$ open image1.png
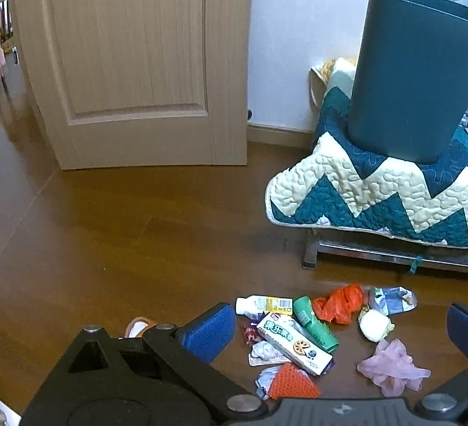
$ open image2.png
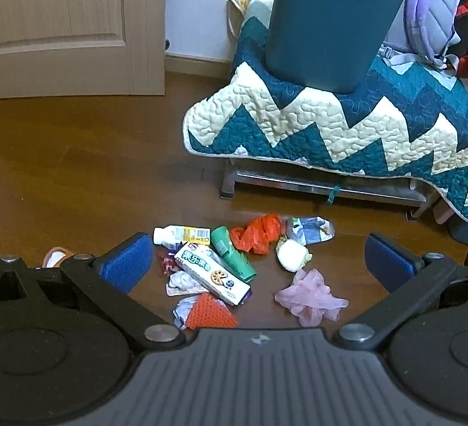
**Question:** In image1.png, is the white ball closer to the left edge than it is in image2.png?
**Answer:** no

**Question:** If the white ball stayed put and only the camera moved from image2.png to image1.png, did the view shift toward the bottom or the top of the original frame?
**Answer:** the top

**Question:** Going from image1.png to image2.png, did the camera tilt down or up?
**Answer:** down

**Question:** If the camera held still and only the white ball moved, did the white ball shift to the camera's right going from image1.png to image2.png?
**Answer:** no

